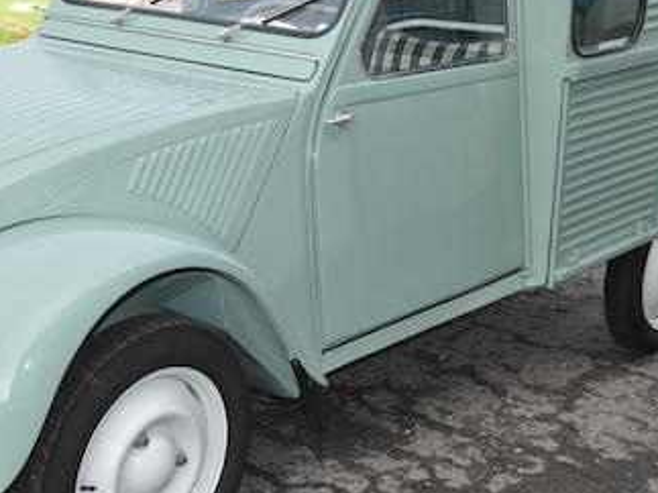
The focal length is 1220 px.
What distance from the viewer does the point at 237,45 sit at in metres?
3.62

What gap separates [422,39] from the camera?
12.4ft

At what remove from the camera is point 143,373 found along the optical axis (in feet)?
9.59

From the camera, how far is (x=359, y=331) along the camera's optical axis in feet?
12.0

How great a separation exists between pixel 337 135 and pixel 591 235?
1.38 meters

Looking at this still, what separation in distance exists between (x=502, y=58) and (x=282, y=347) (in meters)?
1.33

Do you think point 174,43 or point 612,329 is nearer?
point 174,43

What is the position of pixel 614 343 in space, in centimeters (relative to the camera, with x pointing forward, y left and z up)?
(531, -121, -41)

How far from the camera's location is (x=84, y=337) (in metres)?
2.72

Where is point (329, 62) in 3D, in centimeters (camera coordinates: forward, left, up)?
(346, 0, 52)

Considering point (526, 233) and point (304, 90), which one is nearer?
point (304, 90)

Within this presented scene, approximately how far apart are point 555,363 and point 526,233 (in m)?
0.96

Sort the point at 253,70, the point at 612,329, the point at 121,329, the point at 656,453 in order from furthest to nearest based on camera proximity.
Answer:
the point at 612,329 → the point at 656,453 → the point at 253,70 → the point at 121,329

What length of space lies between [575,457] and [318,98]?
158cm

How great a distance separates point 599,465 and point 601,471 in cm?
5

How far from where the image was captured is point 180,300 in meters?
3.28

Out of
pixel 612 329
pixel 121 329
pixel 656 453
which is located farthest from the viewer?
pixel 612 329

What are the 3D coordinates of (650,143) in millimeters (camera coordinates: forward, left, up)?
(4702, -1209, 390)

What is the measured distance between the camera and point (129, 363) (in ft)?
9.41

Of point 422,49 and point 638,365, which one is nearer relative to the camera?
point 422,49

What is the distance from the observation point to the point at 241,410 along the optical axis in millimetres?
3236

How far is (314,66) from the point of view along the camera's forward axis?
11.3ft

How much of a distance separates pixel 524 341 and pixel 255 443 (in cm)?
160
